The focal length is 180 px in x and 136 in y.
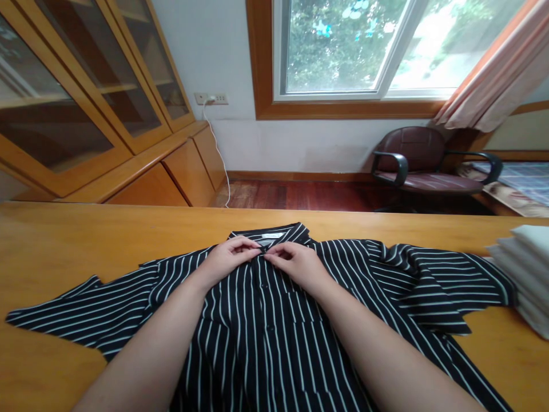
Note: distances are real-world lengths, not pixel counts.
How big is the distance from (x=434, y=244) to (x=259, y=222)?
41.4 centimetres

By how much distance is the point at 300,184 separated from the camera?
1.777 m

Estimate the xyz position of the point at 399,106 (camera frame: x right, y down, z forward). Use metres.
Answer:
(0.893, -0.951, 1.321)

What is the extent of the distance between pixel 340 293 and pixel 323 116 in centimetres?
154.1

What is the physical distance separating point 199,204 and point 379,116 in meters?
1.598

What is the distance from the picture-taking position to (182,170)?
3.414 ft

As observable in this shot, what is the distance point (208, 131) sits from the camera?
128.6 cm

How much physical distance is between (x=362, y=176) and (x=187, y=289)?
197.2 centimetres

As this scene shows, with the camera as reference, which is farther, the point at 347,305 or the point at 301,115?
the point at 301,115

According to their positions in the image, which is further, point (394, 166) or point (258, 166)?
point (258, 166)

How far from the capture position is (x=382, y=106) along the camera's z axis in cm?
131.8

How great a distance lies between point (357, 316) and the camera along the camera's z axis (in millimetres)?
257

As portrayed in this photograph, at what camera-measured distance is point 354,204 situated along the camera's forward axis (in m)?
1.556

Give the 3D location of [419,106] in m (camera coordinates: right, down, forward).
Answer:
(1.036, -0.949, 1.325)

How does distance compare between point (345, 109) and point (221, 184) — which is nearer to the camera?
point (345, 109)

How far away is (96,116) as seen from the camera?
640mm

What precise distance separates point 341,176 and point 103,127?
1.757 m

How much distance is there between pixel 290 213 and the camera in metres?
0.515

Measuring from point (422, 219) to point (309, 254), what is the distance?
0.375 m

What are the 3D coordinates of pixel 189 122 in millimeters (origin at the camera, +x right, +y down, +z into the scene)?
(-627, -817, 1289)

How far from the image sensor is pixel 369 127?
4.674ft

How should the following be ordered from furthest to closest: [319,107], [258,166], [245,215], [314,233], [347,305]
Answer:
1. [258,166]
2. [319,107]
3. [245,215]
4. [314,233]
5. [347,305]

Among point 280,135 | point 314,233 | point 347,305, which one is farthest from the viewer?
point 280,135
